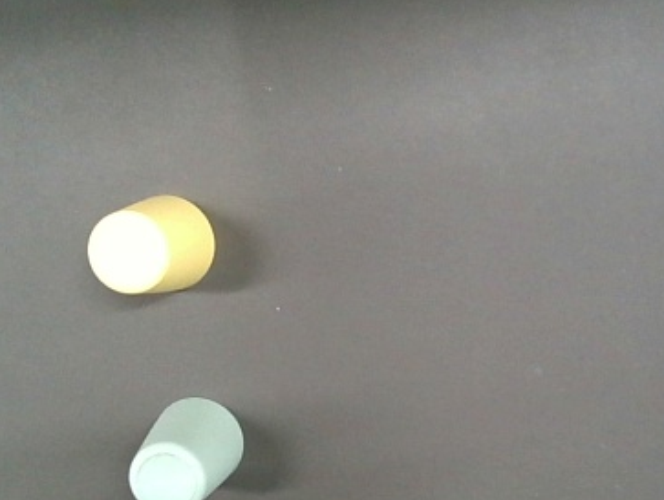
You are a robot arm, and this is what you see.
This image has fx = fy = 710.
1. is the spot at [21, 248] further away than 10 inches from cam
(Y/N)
Y
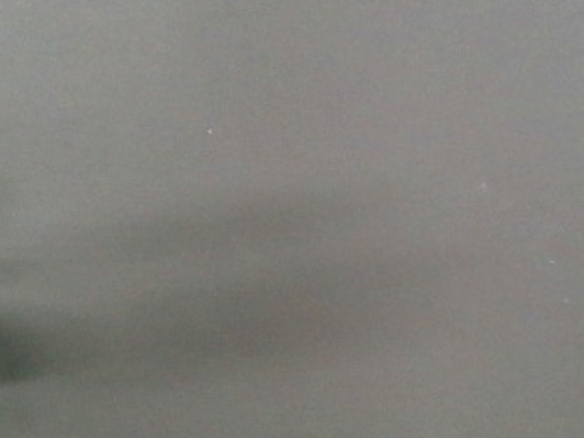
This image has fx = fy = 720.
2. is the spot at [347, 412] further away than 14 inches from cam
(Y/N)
Y
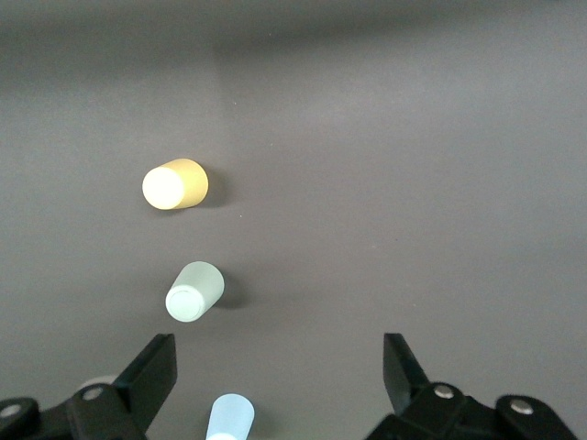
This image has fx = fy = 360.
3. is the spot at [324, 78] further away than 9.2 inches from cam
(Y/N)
Y
